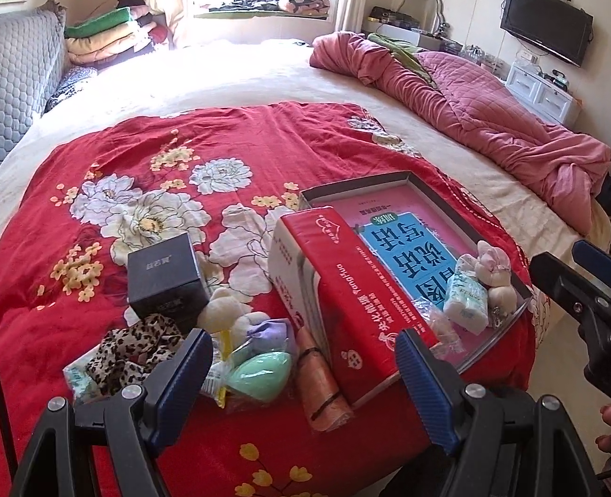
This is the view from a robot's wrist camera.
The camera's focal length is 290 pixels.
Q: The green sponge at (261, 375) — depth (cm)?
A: about 21.1 centimeters
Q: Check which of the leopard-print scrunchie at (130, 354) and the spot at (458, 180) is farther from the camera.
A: the spot at (458, 180)
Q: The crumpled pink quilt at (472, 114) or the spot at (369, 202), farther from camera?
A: the crumpled pink quilt at (472, 114)
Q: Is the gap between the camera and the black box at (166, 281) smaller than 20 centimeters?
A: no
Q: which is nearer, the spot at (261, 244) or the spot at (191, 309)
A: the spot at (191, 309)
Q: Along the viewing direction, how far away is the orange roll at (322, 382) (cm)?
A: about 22.0 centimeters
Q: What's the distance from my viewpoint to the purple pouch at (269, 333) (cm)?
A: about 24.6 centimeters
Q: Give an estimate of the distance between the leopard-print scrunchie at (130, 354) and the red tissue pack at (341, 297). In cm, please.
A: about 18.8 centimeters
